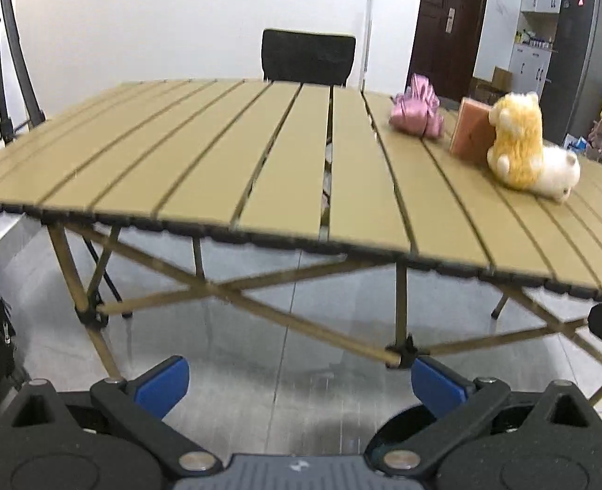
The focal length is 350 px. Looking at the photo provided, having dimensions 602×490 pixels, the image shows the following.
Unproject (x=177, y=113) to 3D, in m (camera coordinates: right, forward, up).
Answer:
(-0.167, 0.433, 0.182)

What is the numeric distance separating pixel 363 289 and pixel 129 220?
0.754 meters

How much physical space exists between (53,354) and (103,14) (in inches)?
76.12

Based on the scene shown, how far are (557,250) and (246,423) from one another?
572mm

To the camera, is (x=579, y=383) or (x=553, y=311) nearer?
(x=579, y=383)

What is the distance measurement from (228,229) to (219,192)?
48 millimetres

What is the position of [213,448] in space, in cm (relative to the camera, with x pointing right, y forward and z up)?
(-15.8, 53.1, -35.9)

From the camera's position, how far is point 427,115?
398mm

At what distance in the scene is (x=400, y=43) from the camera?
153.4 cm

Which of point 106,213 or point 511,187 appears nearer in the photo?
point 106,213

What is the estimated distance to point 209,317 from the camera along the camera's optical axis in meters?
0.784

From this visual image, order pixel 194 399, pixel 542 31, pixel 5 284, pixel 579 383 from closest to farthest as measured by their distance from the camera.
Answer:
pixel 194 399 < pixel 579 383 < pixel 5 284 < pixel 542 31

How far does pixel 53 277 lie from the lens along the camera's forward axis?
0.831 m

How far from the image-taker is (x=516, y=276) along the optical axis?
0.209 metres

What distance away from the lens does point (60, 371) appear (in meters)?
0.602

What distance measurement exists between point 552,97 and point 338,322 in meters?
2.857

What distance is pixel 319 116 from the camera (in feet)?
1.485

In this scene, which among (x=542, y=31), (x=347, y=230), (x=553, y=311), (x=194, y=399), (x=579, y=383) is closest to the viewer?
(x=347, y=230)

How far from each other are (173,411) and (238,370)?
16.2 cm

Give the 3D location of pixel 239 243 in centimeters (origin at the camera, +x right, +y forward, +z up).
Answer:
(-3.9, 22.3, 0.1)

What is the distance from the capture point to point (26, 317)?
0.702m

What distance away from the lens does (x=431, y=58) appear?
11.285 feet

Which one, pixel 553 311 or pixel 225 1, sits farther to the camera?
pixel 225 1
